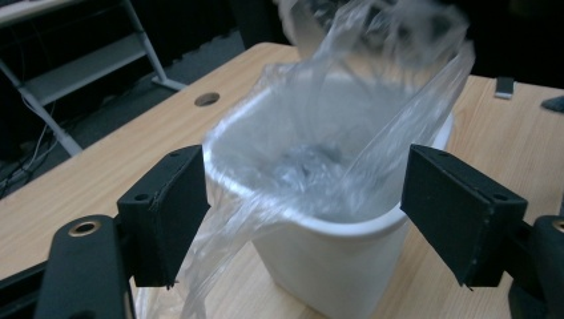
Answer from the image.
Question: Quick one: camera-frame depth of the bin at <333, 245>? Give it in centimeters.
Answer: 13.6 centimeters

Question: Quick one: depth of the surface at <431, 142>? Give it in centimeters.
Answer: 16.1 centimeters

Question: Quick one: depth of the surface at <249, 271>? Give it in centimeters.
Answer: 28.0 centimeters

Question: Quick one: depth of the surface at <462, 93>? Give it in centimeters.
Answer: 43.4 centimeters

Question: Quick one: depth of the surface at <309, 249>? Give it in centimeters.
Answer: 15.2 centimeters

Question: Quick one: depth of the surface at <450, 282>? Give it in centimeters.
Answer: 24.5 centimeters

